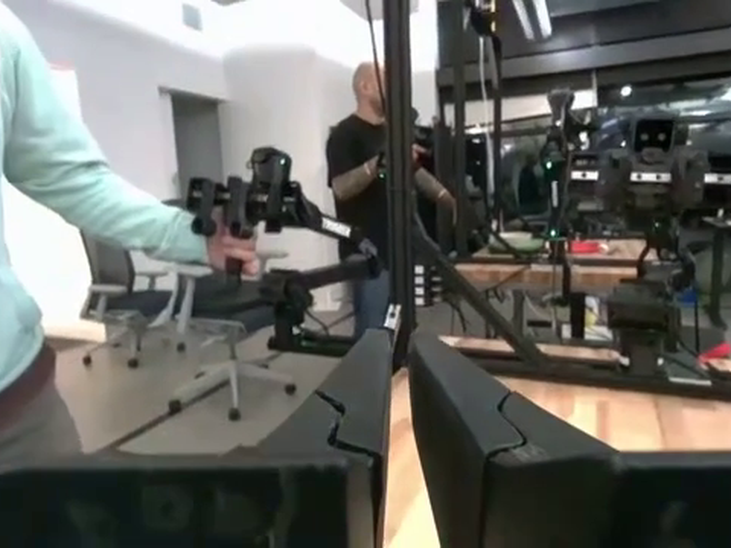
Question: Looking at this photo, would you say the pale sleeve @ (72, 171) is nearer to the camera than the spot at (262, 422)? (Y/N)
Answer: Y

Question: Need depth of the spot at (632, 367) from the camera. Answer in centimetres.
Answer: about 72.3 centimetres

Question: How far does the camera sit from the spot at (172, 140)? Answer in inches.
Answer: about 175.6 inches

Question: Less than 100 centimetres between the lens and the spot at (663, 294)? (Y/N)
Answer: Y

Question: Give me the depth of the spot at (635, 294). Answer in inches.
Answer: about 27.4 inches

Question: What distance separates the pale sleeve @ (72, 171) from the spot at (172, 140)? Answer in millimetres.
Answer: about 4217 millimetres

